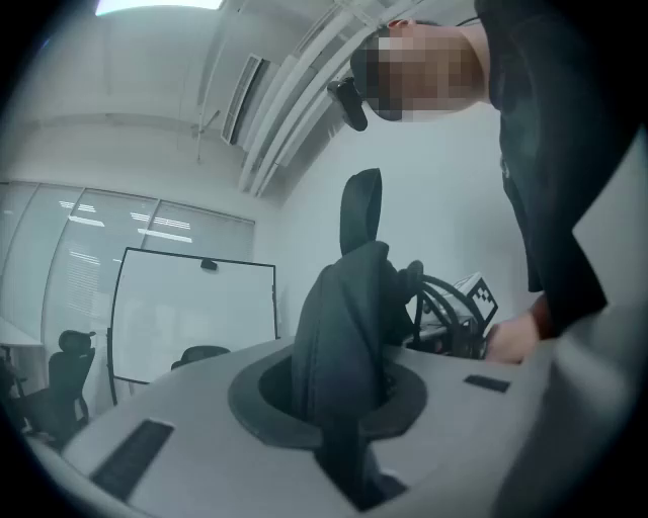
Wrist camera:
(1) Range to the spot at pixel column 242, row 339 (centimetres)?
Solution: ~93.6 cm
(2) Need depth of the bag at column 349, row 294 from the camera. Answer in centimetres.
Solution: ~8.0 cm
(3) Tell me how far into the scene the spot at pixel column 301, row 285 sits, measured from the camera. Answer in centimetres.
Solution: ~116.7 cm
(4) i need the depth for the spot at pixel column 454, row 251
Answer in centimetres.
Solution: ~42.9 cm
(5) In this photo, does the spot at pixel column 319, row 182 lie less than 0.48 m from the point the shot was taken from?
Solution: no
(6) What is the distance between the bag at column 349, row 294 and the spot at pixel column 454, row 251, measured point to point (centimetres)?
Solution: ~55.6 cm
